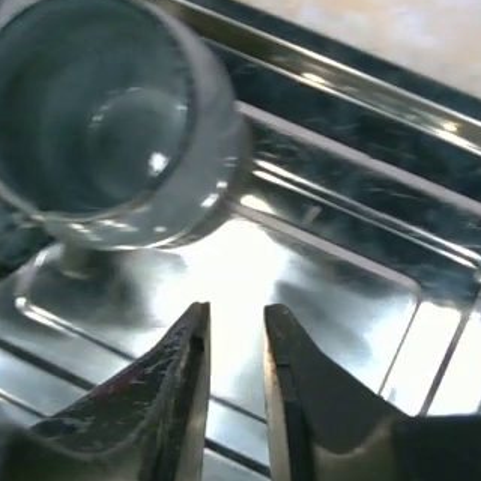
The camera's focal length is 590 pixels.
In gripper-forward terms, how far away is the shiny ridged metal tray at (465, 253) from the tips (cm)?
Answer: 8
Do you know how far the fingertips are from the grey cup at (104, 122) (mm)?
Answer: 157
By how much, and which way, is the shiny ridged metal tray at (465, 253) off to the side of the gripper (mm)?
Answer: right 100
